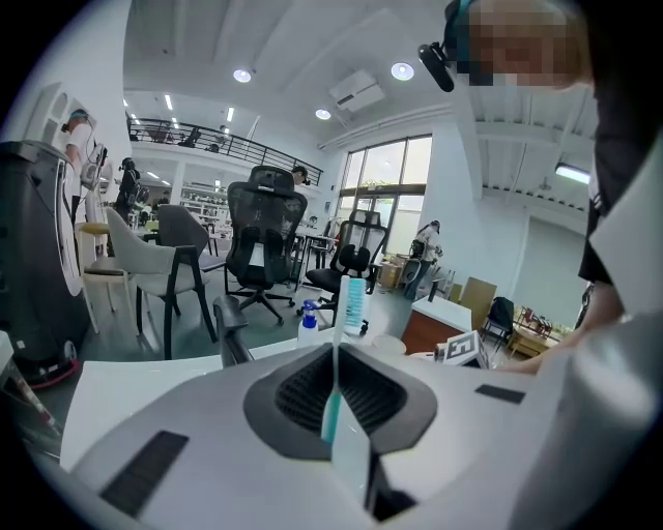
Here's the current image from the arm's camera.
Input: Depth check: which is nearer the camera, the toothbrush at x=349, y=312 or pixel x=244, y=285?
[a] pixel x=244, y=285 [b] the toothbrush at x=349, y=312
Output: b
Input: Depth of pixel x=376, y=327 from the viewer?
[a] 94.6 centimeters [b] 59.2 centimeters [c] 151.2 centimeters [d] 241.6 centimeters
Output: c
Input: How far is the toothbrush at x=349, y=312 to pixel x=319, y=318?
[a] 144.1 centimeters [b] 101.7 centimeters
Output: a
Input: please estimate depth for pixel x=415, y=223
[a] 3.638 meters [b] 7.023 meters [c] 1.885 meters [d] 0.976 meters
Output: a
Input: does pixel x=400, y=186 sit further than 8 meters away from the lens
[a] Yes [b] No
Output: b
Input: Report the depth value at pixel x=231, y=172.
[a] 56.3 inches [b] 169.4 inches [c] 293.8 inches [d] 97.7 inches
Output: b
